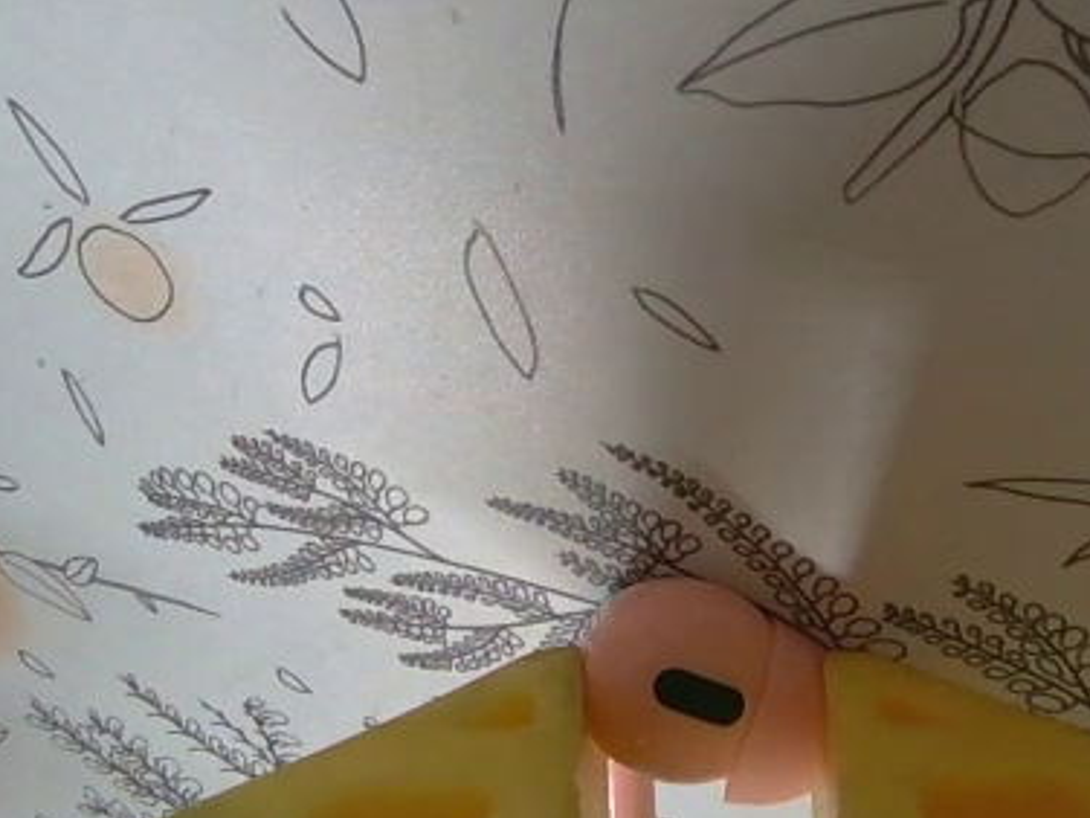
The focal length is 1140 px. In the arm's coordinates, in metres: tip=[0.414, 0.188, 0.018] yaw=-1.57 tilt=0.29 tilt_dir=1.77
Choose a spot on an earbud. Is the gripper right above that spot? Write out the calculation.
Earbud: pixel (705, 688)
Going straight down, the gripper lands at: (707, 706)
Gap right in the picture ≈ 0.001 m
Gap up in the picture ≈ 0.005 m
Picture right, in the arm's axes = (cos(yaw), sin(yaw)) = (cos(-1.57), sin(-1.57)) = (0.001, -1.000)
Picture up, in the arm's axes = (-sin(yaw), cos(yaw)) = (1.000, 0.001)
Move = gap right · picture right + gap up · picture up = 0.001 · (0.001, -1.000) + 0.005 · (1.000, 0.001) = (0.005, -0.001) m
Target = tip + move = (0.414, 0.188) + (0.005, -0.001) = (0.419, 0.187) m
Distance to move = √(0.005² + (-0.001)²) = 0.005 m
Lined up (within 0.02 m)? 0.005 < 0.02, so yes
